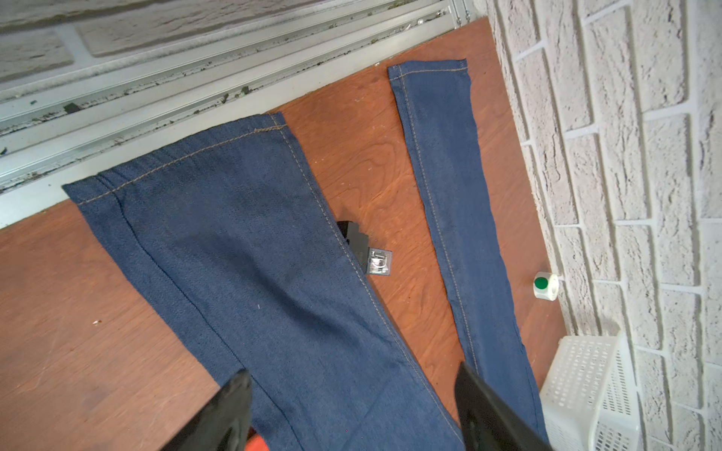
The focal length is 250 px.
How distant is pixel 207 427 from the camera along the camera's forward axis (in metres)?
0.07

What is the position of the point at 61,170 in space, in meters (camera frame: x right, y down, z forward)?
(-0.206, -0.042, 0.178)

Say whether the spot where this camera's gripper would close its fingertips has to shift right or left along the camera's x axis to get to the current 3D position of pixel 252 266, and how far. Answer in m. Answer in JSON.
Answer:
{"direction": "left", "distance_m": 0.089}

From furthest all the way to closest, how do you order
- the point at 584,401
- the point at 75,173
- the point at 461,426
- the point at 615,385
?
the point at 615,385
the point at 584,401
the point at 75,173
the point at 461,426

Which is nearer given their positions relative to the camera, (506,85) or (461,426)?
(461,426)

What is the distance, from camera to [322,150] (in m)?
0.27

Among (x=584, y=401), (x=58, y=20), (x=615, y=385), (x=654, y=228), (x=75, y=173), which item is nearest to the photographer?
(x=58, y=20)

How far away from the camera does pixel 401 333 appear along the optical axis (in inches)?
13.05

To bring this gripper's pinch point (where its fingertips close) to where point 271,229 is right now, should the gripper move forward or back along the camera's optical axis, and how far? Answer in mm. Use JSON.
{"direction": "forward", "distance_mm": 139}

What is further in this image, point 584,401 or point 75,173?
point 584,401

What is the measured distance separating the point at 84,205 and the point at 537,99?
2.019ft

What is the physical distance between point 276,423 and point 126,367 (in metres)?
0.13

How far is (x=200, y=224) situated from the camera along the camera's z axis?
0.661 ft

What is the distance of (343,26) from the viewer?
33.3 centimetres

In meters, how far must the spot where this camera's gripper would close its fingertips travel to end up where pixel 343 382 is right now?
0.20

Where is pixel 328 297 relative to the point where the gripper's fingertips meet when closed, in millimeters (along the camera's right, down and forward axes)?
(-25, 9, 163)

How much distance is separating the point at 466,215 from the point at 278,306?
0.28 meters

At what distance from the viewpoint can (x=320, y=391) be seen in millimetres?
253

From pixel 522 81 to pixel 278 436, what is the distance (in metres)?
0.61

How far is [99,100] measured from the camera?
0.20 m

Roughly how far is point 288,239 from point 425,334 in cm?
23.6

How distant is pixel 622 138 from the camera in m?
0.40

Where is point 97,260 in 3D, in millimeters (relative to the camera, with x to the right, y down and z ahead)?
(-176, 17, 173)

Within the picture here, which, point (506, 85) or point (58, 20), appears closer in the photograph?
point (58, 20)

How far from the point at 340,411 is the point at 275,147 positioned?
0.26 metres

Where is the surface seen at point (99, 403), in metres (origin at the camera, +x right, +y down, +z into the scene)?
(-0.175, 0.108, 0.172)

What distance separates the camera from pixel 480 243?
404 mm
